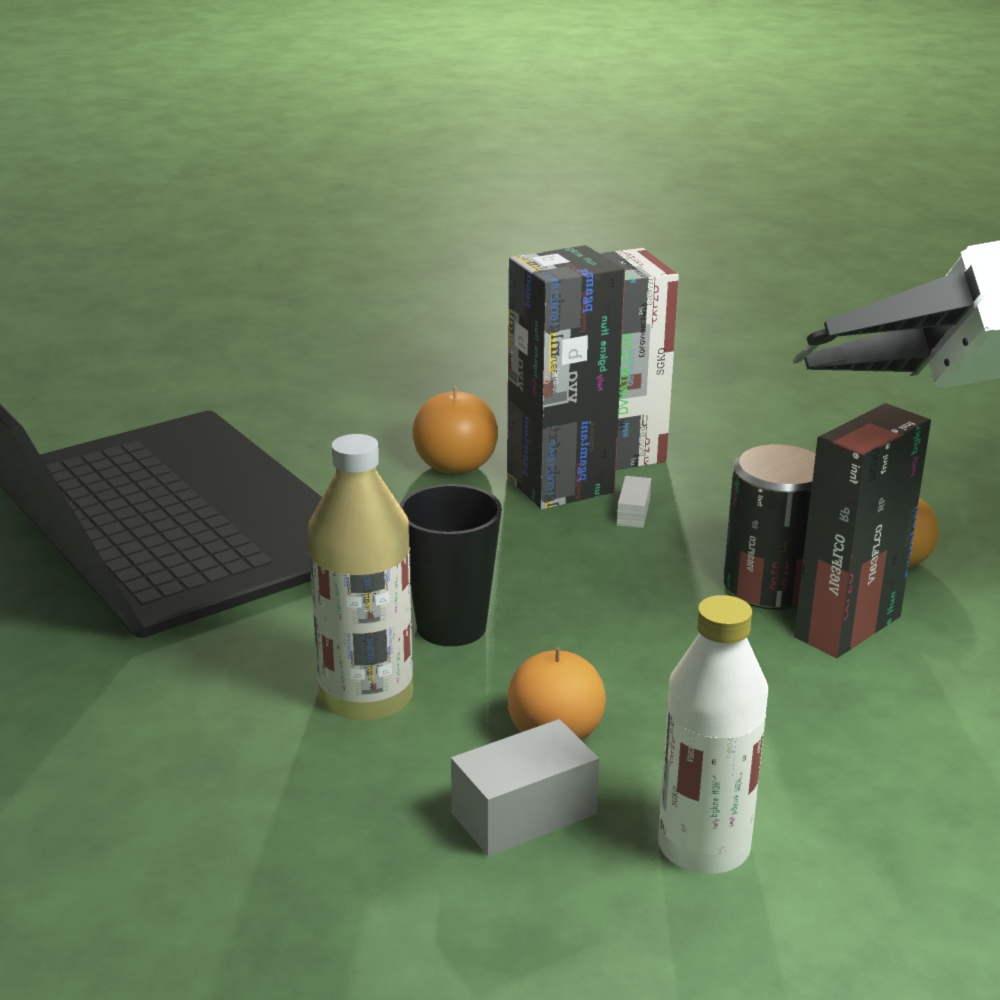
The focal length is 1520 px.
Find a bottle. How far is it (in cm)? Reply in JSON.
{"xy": [713, 743], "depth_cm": 87.0}
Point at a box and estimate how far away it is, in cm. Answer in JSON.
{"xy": [564, 374], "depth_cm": 126.3}
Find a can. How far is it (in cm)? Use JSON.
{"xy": [768, 525], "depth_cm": 113.9}
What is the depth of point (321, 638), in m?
1.033
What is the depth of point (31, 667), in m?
1.103
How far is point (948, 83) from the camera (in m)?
2.714
